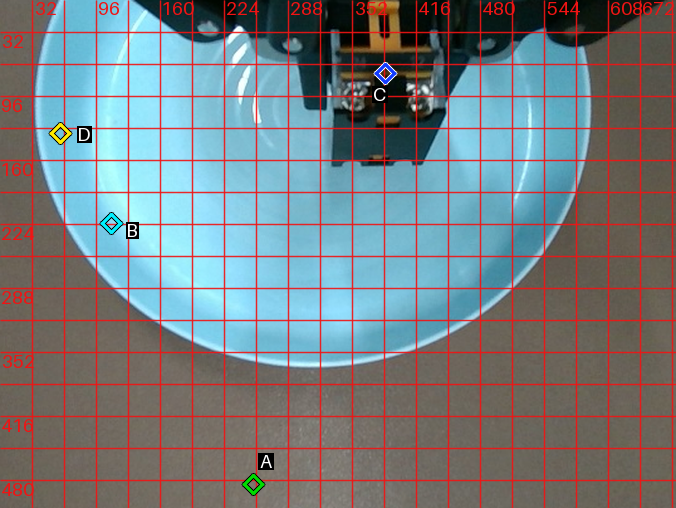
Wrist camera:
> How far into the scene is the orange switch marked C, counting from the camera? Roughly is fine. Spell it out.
Twelve centimetres.
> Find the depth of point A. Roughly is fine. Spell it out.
Sixteen centimetres.
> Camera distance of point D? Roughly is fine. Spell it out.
Sixteen centimetres.
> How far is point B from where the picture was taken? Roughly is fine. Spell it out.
Sixteen centimetres.
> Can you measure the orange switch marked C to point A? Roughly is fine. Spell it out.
Thirteen centimetres.
